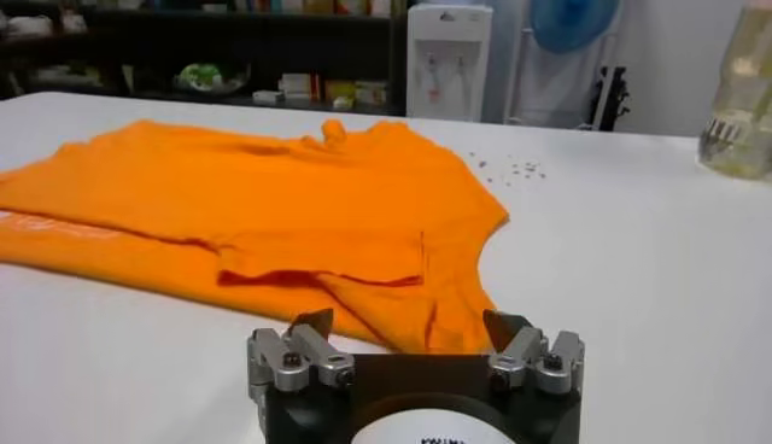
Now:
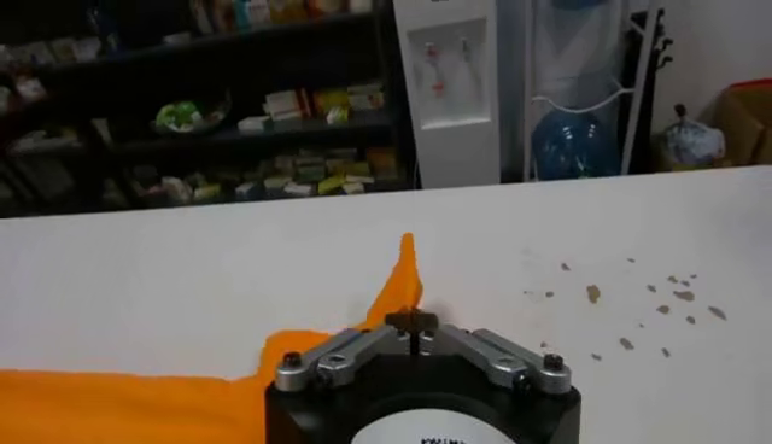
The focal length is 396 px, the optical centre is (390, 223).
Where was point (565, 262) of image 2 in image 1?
[471, 154]
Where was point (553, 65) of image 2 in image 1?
[534, 97]
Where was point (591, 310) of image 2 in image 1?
[476, 170]
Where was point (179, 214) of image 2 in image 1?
[221, 109]
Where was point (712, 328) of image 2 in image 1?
[534, 182]
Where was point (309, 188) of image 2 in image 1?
hidden
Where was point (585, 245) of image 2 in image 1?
[486, 150]
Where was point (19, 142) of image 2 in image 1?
[43, 73]
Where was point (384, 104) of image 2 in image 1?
[385, 101]
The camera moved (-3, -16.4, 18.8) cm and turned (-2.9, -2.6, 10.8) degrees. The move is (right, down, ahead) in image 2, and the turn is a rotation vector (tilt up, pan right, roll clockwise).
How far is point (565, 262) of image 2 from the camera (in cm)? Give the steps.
Match in image 1: (471, 154)
Lens distortion: small
Corrected for the turn = (471, 154) rotated by (2.9, 2.6, -10.8) degrees = (474, 116)
Disparity in y = 116 - 262 = -146 px
Pixels from centre = 116 - 223 = -107 px
Depth = (focal length * move down - pixels from centre * move ahead) / disparity = (396 * (-16.4) - (-107) * 18.8) / (-146) = (-6494.4 - (-2011.6)) / (-146) = -4482.8 / (-146) = 30.7 cm
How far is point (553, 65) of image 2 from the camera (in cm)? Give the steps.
Match in image 1: (534, 97)
Lens distortion: small
Corrected for the turn = (534, 97) rotated by (2.9, 2.6, -10.8) degrees = (528, 45)
Disparity in x = 528 - 553 = -25 px
Pixels from centre = 528 - 390 = 138 px
Depth = (focal length * move right - pixels from centre * move ahead) / disparity = (396 * (-3) - 138 * 18.8) / (-25) = (-1188 - 2594.4) / (-25) = -3782.4 / (-25) = 151.3 cm
